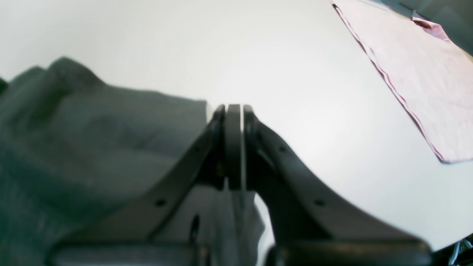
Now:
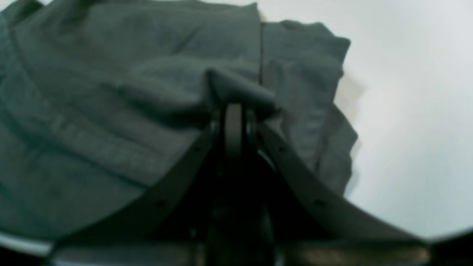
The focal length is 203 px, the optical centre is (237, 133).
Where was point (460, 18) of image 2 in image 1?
[327, 107]
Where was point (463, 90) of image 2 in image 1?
[316, 166]
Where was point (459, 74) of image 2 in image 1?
[316, 153]
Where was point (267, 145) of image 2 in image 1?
on the gripper
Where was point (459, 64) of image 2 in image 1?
[317, 145]
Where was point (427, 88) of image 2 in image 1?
hidden
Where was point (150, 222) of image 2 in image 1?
on the gripper
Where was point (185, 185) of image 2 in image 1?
on the gripper
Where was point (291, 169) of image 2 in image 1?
on the gripper
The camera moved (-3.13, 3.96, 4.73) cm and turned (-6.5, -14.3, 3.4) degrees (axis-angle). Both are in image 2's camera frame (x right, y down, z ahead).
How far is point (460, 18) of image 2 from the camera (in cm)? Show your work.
In image 1: (327, 107)
Lens distortion: too large to triangulate
Depth by eye ≈ 20.0 cm
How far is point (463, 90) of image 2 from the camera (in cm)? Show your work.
In image 1: (316, 166)
Lens distortion: too large to triangulate
Depth by eye ≈ 15.5 cm
